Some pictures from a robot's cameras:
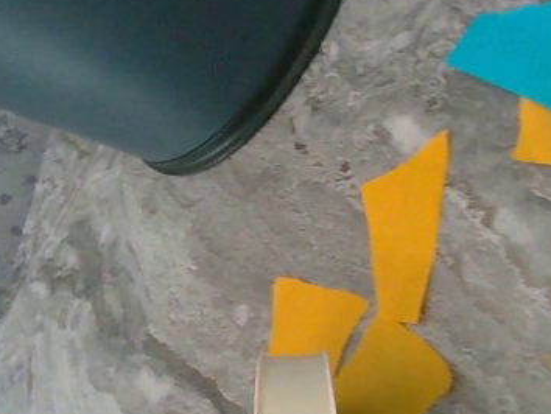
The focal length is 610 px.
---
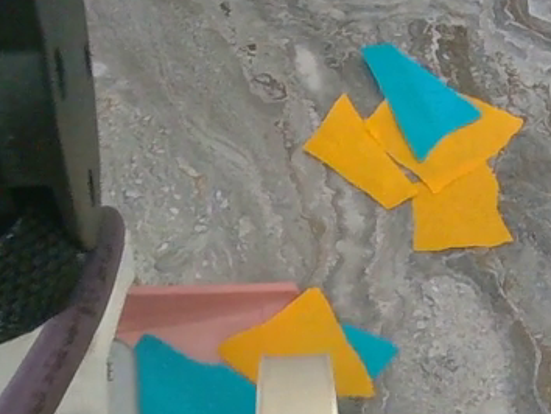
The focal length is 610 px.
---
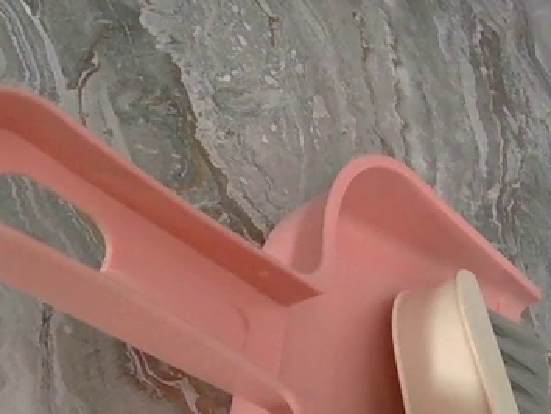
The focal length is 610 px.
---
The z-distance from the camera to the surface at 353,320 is 17.8 cm.
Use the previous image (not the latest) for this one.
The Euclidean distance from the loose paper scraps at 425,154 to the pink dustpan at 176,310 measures 14.6 cm.
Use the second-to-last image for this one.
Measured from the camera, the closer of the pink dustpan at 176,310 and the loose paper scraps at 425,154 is the pink dustpan.
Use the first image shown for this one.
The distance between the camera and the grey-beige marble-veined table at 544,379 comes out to 16.7 cm.
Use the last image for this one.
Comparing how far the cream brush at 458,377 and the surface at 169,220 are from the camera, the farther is the cream brush at 458,377.
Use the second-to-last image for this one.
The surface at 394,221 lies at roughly 29.1 cm from the camera.
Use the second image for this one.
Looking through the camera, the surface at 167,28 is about 35.0 cm away.
